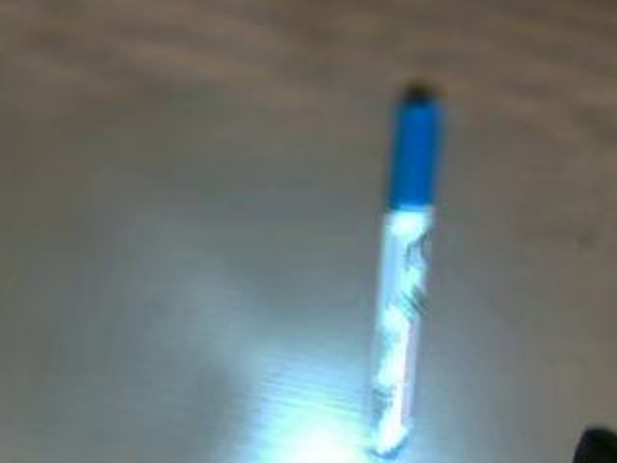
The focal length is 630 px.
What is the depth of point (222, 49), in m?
0.24
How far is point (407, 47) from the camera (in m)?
0.24
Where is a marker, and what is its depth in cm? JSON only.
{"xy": [419, 121], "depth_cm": 23.0}
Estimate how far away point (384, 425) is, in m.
0.26
